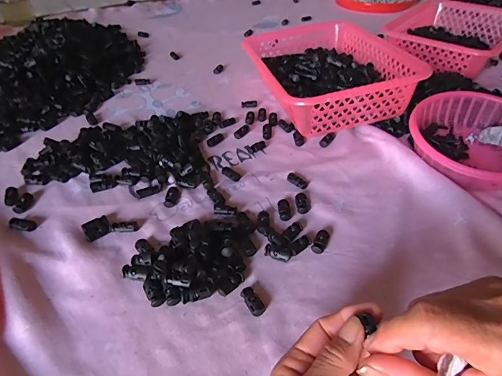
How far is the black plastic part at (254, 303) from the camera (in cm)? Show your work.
Endpoints: (244, 288), (261, 314)
Physical size ≈ 3.0 cm
Apparent size = √((261 - 244)² + (314 - 288)²) = 31 px
Focal length ≈ 360 px
Depth = focal length × physical size / apparent size = 360 × 3.0 / 31 = 34.8 cm
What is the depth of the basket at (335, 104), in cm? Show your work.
Endpoints: (275, 99), (428, 64)
Physical size ≈ 26.4 cm
Apparent size = √((428 - 275)² + (99 - 64)²) = 157 px
Depth = focal length × physical size / apparent size = 360 × 26.4 / 157 = 60.5 cm
